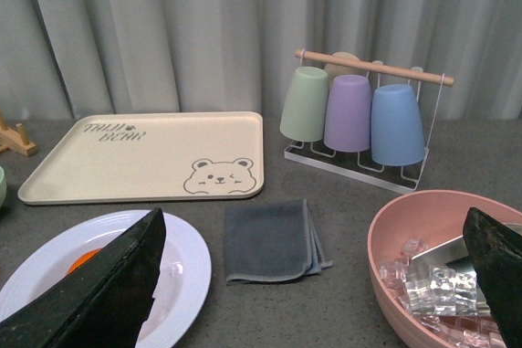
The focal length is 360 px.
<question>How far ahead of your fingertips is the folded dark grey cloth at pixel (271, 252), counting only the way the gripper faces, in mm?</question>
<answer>248</answer>
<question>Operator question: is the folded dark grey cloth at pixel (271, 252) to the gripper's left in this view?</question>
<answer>Yes</answer>
